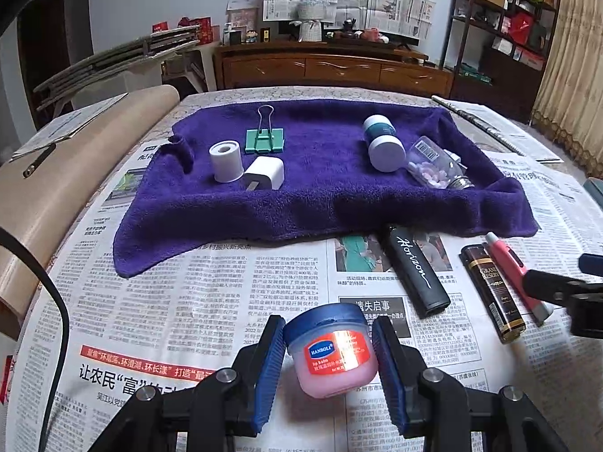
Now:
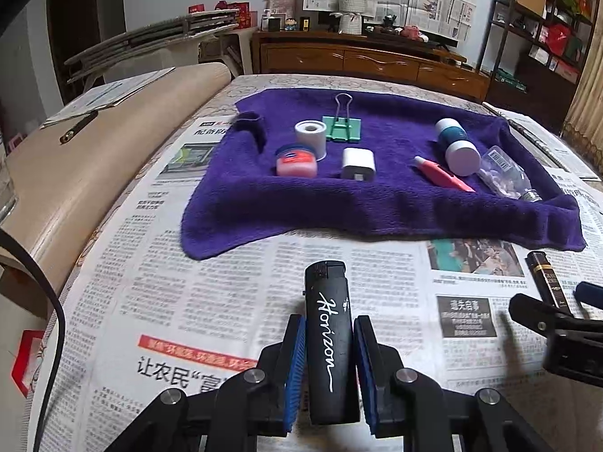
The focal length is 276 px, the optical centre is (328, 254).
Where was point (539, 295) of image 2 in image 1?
[475, 291]
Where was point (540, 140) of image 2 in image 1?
[492, 127]
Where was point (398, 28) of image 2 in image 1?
[358, 32]
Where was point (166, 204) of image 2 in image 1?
[107, 229]
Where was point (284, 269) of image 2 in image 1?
[193, 281]
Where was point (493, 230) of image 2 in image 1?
[413, 224]
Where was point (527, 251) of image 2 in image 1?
[459, 245]
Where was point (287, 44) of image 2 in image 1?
[247, 57]
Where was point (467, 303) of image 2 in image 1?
[376, 304]
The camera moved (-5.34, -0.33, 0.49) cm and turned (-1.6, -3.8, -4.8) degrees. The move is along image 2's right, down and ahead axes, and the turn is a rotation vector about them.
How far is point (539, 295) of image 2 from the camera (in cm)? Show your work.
Match in image 1: (475, 291)
Lens distortion: too large to triangulate
Depth ≈ 17.1 cm
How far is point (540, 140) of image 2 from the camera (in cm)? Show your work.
Match in image 1: (492, 127)
Lens distortion: too large to triangulate
Depth ≈ 39.7 cm
